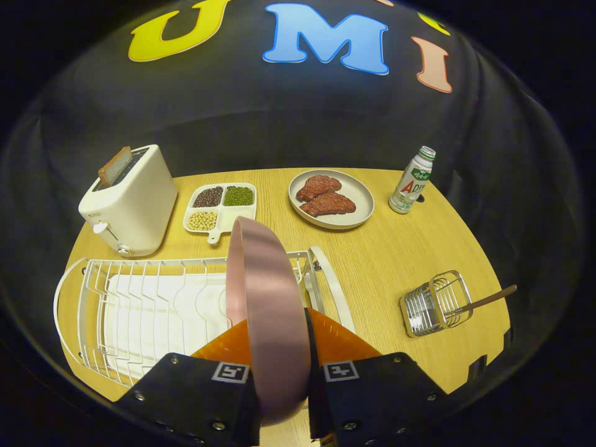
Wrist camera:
is the pink plate near (264, 292) behind the wooden table near (382, 261) depth-wise Nope.
Along the camera's viewing axis, how much farther is the small bottle near (412, 179) than the white toaster near (131, 202)? It's 152 millimetres deeper.
The spot at (216, 295) or the spot at (230, 107): which one is farther away from the camera? The spot at (230, 107) is the more distant one.
How much distance separates the camera from the spot at (279, 212)? Looks like 431 millimetres.
Guess how far the spot at (186, 284) is from the lens. That's 278 millimetres.
How far is the small bottle near (412, 179) away from the pink plate near (264, 292)? I'd say 427 millimetres.
What is the direct line distance between the wooden table near (382, 261) and the spot at (412, 334)? About 167 millimetres, straight-line.
